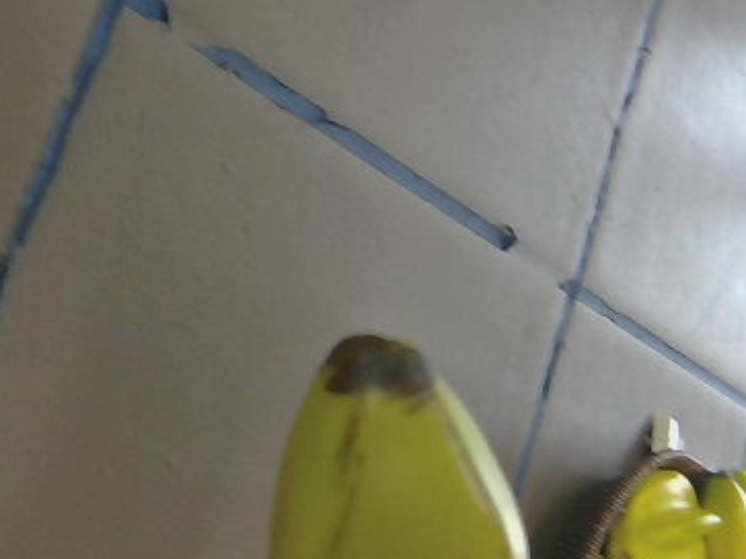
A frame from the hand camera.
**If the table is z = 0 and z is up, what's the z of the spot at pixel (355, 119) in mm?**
0 mm.

